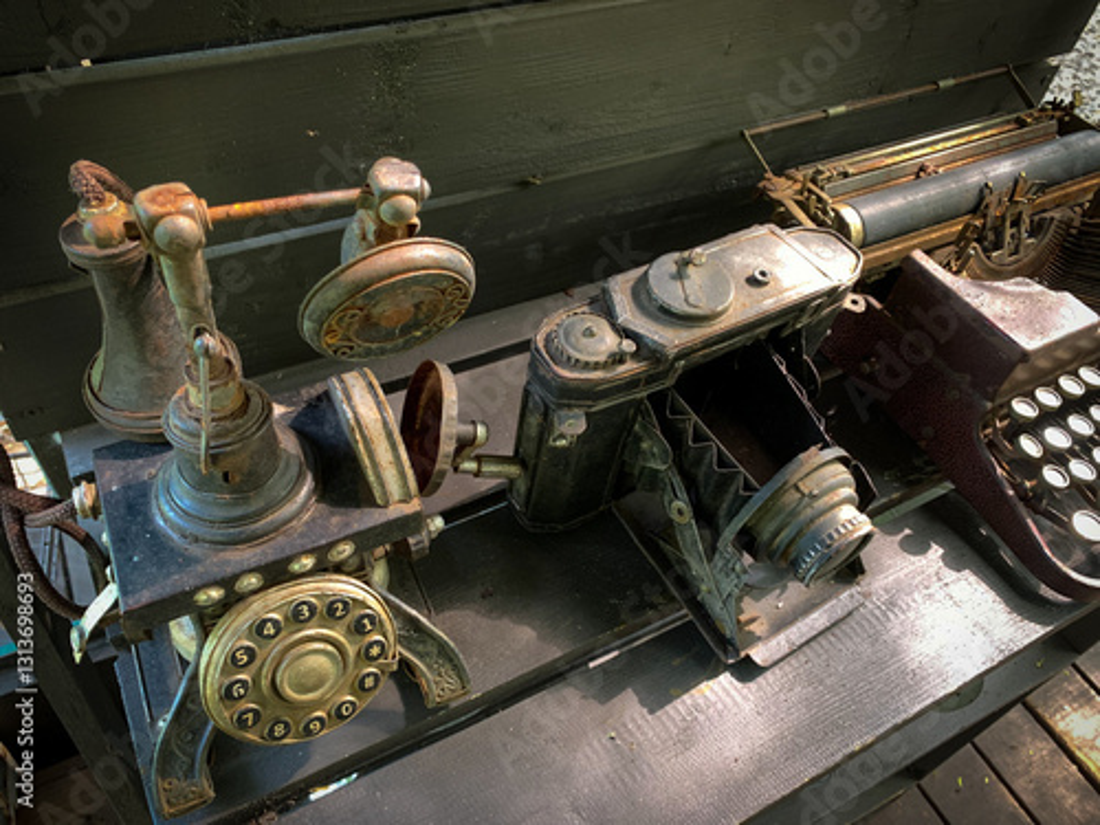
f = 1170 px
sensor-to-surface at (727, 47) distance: 604 mm
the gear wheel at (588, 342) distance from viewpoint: 455 mm
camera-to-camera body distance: 456 mm
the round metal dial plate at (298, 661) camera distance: 412 mm
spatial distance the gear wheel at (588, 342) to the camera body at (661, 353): 29 mm
